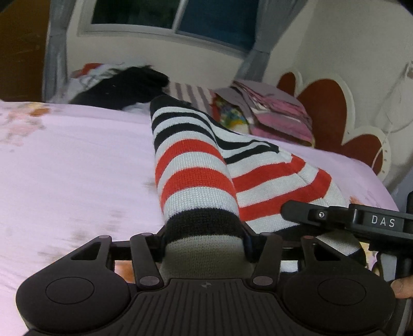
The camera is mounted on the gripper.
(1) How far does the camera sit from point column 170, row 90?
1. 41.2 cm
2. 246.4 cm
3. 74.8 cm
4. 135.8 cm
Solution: 4
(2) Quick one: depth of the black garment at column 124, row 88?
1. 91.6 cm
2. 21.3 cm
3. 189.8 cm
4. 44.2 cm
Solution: 1
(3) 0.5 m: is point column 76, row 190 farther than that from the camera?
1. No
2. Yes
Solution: 1
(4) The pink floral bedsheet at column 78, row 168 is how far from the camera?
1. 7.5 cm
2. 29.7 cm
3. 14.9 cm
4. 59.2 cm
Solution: 2
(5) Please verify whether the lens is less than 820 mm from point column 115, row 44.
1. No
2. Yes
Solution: 1
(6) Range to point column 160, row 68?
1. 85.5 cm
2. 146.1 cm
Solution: 2
